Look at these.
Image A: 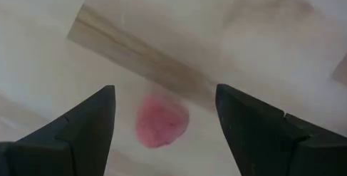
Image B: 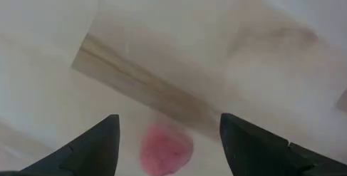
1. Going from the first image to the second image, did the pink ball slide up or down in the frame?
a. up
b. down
b.
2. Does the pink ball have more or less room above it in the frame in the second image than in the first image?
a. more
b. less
a.
